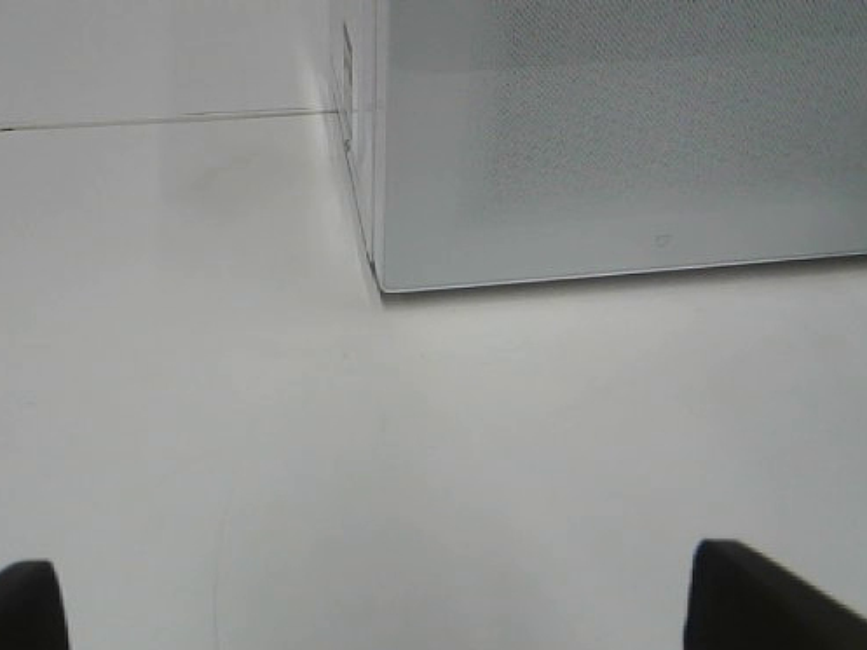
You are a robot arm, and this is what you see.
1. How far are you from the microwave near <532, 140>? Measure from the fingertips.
38.7 cm.
